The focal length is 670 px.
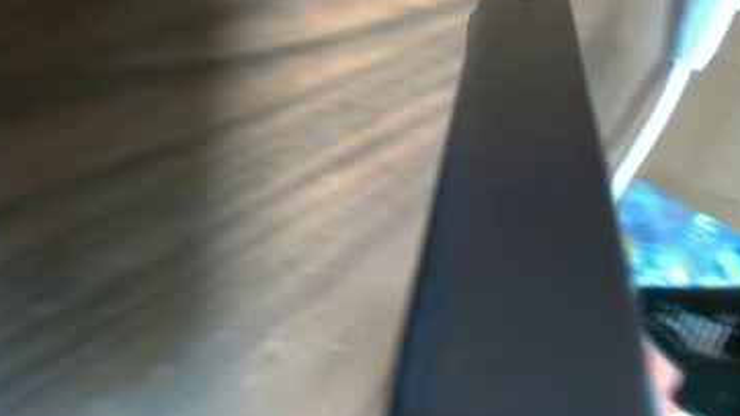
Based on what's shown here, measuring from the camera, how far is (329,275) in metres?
0.173

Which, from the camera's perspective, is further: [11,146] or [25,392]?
[25,392]

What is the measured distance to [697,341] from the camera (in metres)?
0.301

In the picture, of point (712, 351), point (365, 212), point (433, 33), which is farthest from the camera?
point (712, 351)

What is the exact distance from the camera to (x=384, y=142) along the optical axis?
0.521 feet

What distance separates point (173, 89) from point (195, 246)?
0.033 metres

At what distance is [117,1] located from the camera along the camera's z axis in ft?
0.267

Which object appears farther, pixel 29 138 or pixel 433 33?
pixel 433 33

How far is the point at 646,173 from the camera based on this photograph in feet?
3.093

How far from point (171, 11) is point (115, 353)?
5.9 cm

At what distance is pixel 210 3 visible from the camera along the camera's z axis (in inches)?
3.64

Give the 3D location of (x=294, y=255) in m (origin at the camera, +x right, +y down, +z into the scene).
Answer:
(-0.016, 0.010, 0.151)

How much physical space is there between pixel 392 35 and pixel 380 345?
0.445 ft

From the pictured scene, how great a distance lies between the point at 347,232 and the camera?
0.555 feet

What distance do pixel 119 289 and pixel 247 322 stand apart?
0.142 ft

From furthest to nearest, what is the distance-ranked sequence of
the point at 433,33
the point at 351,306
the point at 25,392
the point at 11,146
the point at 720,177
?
the point at 720,177 > the point at 351,306 > the point at 433,33 > the point at 25,392 > the point at 11,146

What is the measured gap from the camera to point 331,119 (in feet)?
0.441

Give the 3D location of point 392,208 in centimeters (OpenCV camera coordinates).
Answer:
(0.7, 0.0, 18.6)

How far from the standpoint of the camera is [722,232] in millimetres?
912

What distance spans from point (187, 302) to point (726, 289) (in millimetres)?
272

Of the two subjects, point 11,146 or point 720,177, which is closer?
point 11,146

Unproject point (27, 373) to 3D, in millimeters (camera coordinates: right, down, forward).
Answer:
(-48, 23, 103)

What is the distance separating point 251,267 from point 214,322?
0.042 ft
